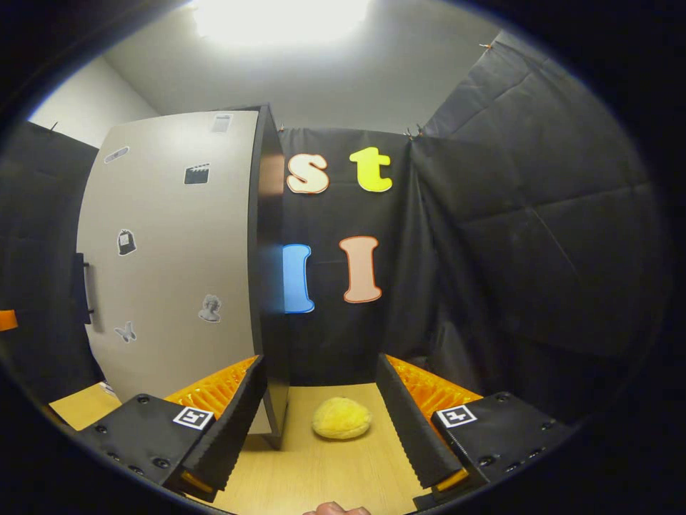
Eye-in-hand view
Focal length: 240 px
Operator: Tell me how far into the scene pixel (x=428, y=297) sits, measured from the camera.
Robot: 95.2cm
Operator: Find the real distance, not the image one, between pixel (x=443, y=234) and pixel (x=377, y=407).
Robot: 77.6cm
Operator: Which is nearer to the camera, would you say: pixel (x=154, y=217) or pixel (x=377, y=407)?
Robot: pixel (x=154, y=217)
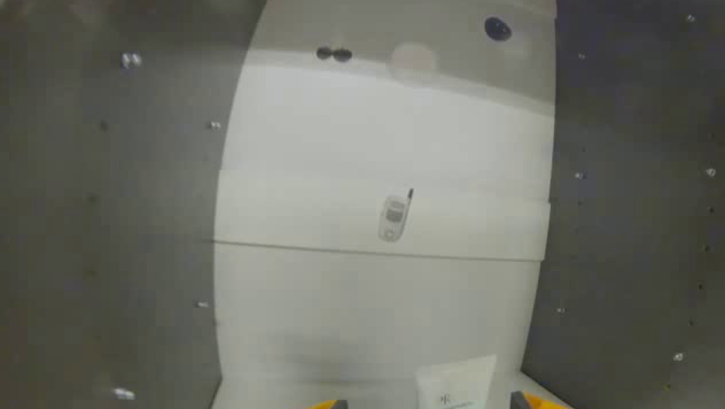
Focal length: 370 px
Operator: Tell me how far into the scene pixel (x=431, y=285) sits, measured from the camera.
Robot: 38.1cm
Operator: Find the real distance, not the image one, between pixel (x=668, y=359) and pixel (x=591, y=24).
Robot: 42.6cm
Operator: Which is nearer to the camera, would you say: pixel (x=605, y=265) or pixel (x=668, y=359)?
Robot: pixel (x=668, y=359)
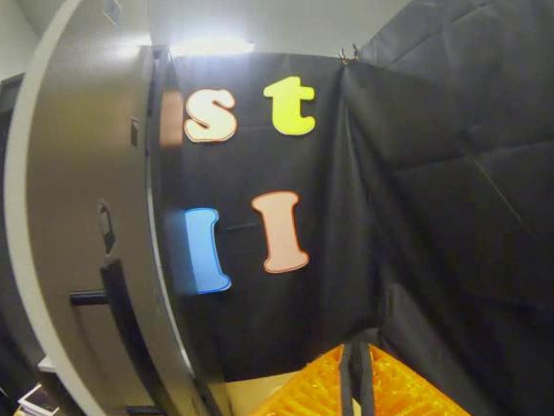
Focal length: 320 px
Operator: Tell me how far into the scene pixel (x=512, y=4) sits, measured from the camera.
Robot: 36.3cm
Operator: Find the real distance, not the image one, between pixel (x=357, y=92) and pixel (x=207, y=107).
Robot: 57.8cm
